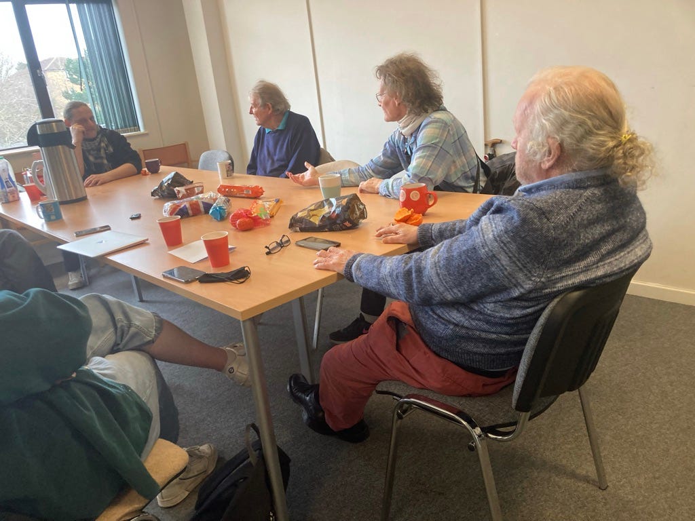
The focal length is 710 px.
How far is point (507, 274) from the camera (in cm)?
144.1
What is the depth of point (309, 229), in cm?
202.2
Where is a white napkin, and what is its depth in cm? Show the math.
Location: (193, 252)
Edge pixels: (169, 252), (235, 248)
Size in pixels = √((235 − 169)² + (252 − 248)²) = 66 px
Physical size ≈ 18.0 cm
Distance = focal length × physical size ÷ size in pixels = 710 × 18.0 ÷ 66 = 193.6 cm
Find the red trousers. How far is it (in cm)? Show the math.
Location: (391, 364)
Edge pixels: (320, 375), (515, 368)
Size in pixels = √((515 − 320)² + (375 − 368)²) = 195 px
Physical size ≈ 47.9 cm
Distance = focal length × physical size ÷ size in pixels = 710 × 47.9 ÷ 195 = 174.4 cm
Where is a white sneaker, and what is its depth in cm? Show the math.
Location: (189, 475)
Edge pixels: (162, 507), (213, 446)
Size in pixels = √((213 − 162)² + (507 − 446)²) = 80 px
Physical size ≈ 22.6 cm
Distance = focal length × physical size ÷ size in pixels = 710 × 22.6 ÷ 80 = 200.6 cm
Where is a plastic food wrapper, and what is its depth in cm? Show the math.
Location: (330, 214)
Edge pixels: (290, 224), (366, 207)
Size in pixels = √((366 − 290)² + (224 − 207)²) = 78 px
Physical size ≈ 22.1 cm
Distance = focal length × physical size ÷ size in pixels = 710 × 22.1 ÷ 78 = 201.2 cm
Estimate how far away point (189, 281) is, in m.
1.714
